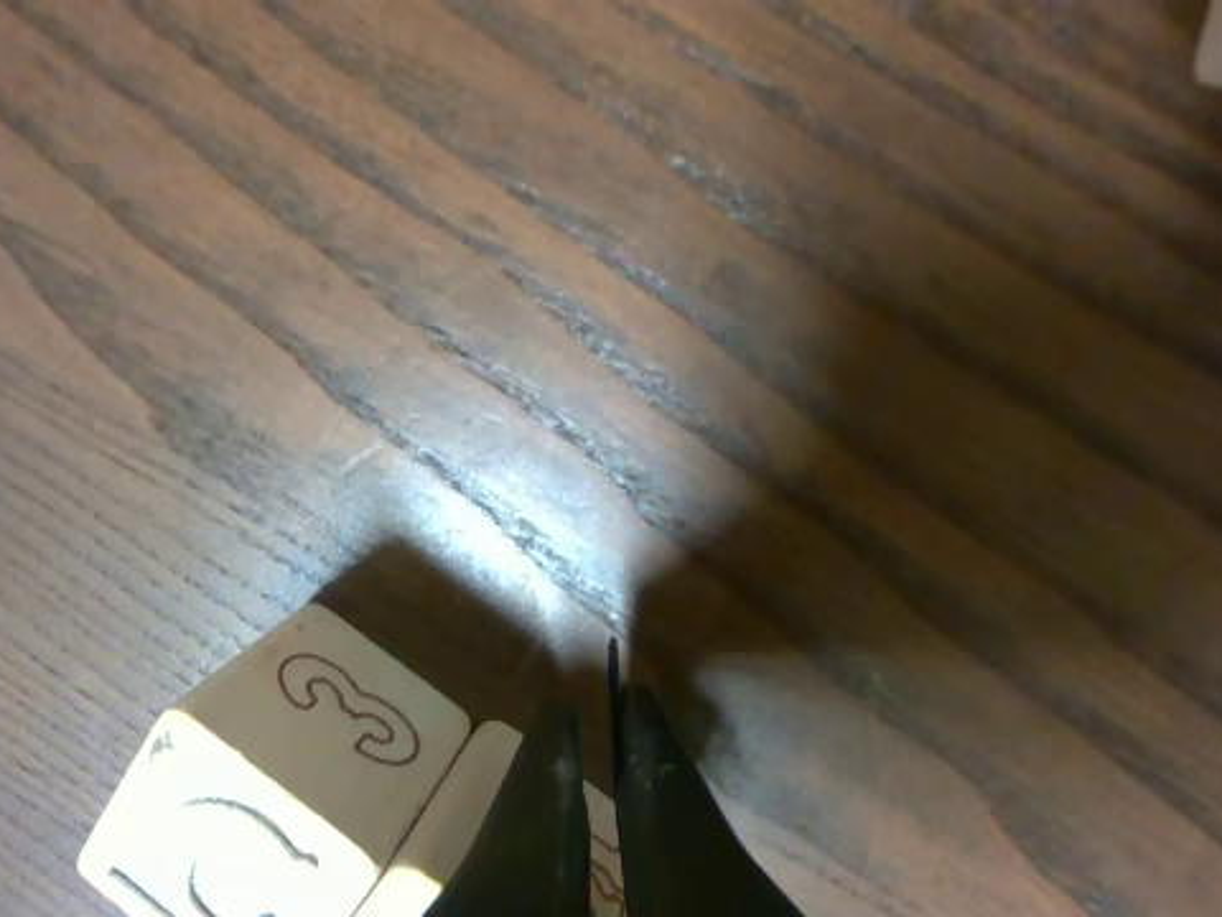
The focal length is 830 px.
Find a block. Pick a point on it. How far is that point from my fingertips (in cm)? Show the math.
Where the fingertips would meet: at (573, 757), depth ~ 9.5 cm
Block: at (286, 773), depth ~ 9.1 cm
Forward = object depth - fingertip depth = 9.1 - 9.5 = -0.4 cm
Right of the fingertips ~ -3.2 cm
Down from the fingertips ~ 0.0 cm
Total distance = sqrt(forward**2 + right**2 + down**2) = sqrt((-0.4)**2 + (-3.2)**2 + 0.0**2) = 3.2 cm
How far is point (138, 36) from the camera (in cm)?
10.5
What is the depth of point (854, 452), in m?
0.097
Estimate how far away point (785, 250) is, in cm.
9.4
